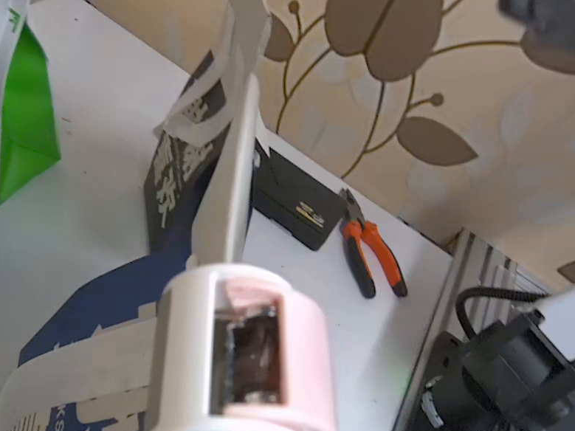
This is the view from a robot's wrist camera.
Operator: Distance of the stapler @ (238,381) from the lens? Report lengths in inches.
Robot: 3.7 inches
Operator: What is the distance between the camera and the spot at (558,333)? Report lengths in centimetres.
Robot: 44.6 centimetres
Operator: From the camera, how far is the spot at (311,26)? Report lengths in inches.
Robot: 29.4 inches
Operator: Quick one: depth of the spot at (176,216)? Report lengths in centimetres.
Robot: 46.3 centimetres
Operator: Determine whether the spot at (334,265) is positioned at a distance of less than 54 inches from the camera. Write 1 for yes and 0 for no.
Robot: 1
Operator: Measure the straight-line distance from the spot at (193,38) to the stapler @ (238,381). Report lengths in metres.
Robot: 0.798 metres
